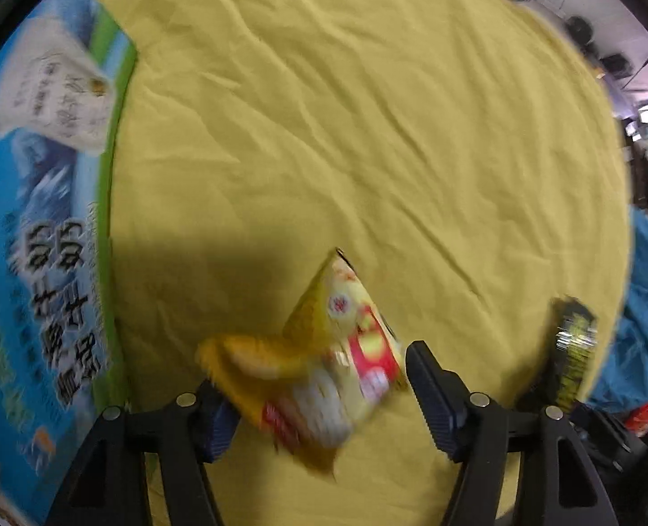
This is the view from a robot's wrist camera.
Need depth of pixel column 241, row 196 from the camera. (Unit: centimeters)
14.8 cm
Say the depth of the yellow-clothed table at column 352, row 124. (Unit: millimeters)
151 mm
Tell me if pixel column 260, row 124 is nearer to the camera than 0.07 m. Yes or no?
no
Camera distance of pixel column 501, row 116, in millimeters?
162 mm
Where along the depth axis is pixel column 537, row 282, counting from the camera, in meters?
0.172 m
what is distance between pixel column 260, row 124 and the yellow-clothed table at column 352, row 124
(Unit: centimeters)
5.4 cm
